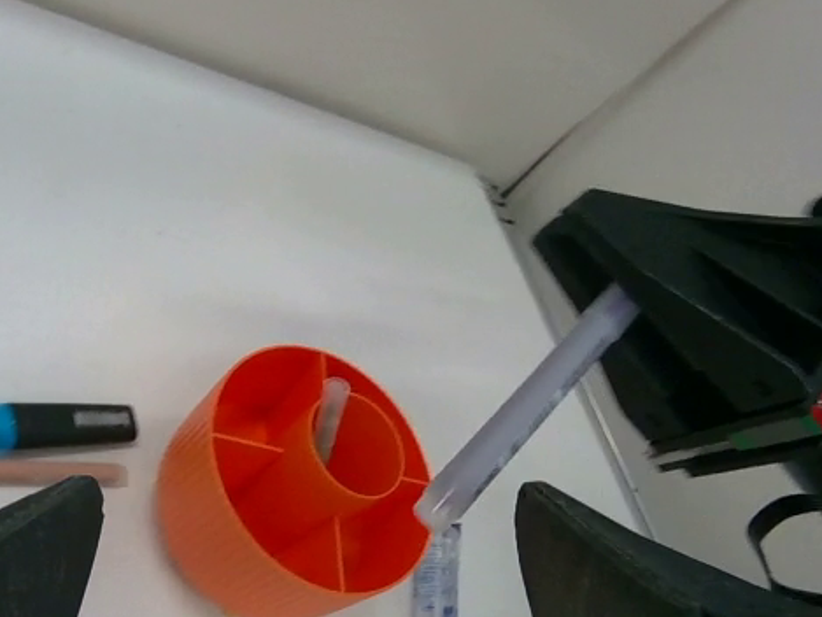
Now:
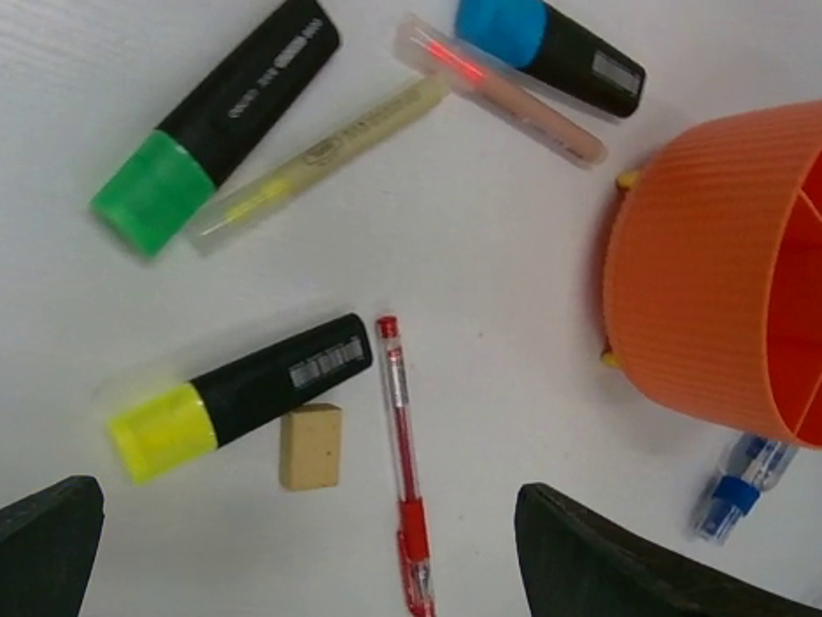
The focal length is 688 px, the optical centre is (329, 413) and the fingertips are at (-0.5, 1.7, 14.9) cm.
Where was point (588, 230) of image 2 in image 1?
[148, 528]
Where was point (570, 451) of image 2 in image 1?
out of view
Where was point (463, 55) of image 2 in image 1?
out of view
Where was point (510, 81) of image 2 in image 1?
[14, 459]
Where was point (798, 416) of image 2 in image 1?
[339, 579]
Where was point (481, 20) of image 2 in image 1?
out of view
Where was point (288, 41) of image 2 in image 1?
out of view
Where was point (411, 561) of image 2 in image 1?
out of view
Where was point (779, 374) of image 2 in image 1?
[310, 560]
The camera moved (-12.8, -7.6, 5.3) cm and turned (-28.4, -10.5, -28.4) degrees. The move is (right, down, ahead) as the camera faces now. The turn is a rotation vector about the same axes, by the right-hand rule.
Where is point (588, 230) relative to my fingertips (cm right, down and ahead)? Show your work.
Same point in image 1: (148, 528)
Lens distortion: small
Corrected for the turn = (148, 528) rotated by (28.4, 10.5, 28.4) degrees = (321, 118)
Parallax in x = 321 - 588 = -267 px
Pixels from centre = 321 - 329 = -8 px
Depth = (focal length * move right - pixels from centre * move ahead) / parallax = (688 * (-12.8) - (-8) * 5.3) / (-267) = (-8806.4 - (-42.4)) / (-267) = -8764 / (-267) = 32.8 cm
Right of the camera = (x - centre x) * depth / focal length = (588 - 329) * 32.8 / 688 = 12.3 cm
Down from the camera = (y - centre y) * depth / focal length = (230 - 413) * 32.8 / 688 = -8.7 cm
From the fingertips = (right, down, depth) - fingertips = (12.3, -8.7, 32.8) - (-0.5, 1.7, 14.9) = (12.8, -10.4, 17.9) cm
Is that point where the fingertips would close? no
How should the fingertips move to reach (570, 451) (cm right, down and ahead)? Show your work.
Same point in image 1: out of view, so can't triangulate
Depth by eye ≈ 35.8 cm
Right of the camera = (x - centre x) * depth / focal length = (570 - 329) * 35.8 / 688 = 12.5 cm
Down from the camera = (y - centre y) * depth / focal length = (451 - 413) * 35.8 / 688 = 2.0 cm
From the fingertips = (right, down, depth) - fingertips = (12.5, 2.0, 35.8) - (-0.5, 1.7, 14.9) = (13.0, 0.3, 20.9) cm
Is that point where the fingertips would close? no
